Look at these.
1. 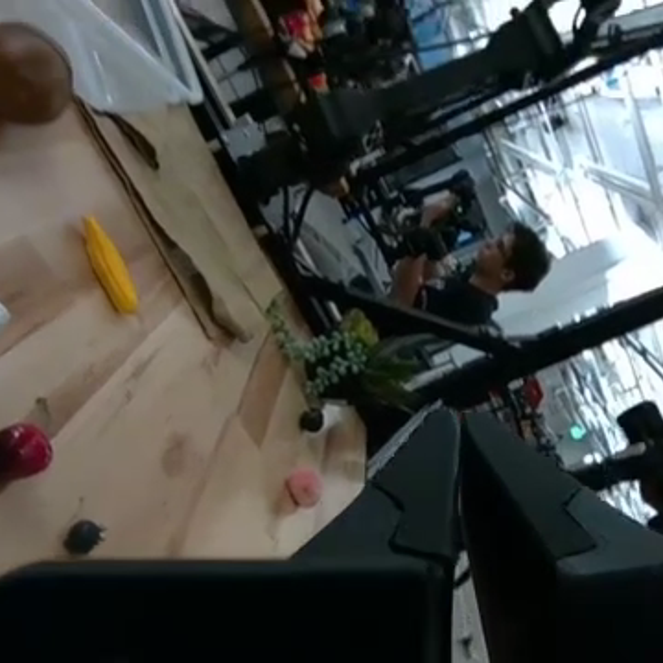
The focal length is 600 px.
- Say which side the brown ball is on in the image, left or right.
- left
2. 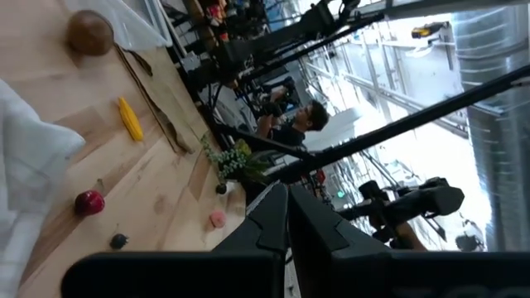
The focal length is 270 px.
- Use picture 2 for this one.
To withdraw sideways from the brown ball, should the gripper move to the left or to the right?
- right
